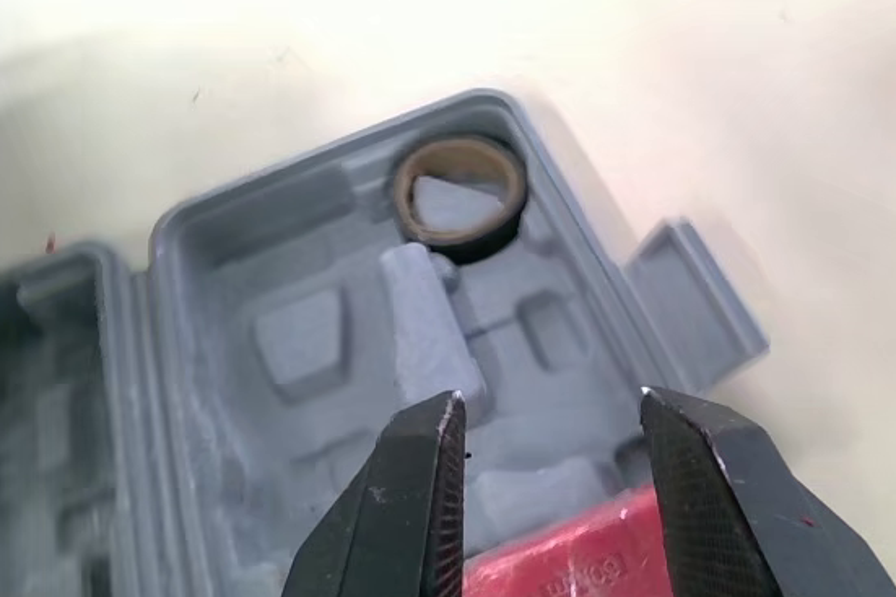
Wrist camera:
open gripper how much for the tape roll?
approx. 39 millimeters
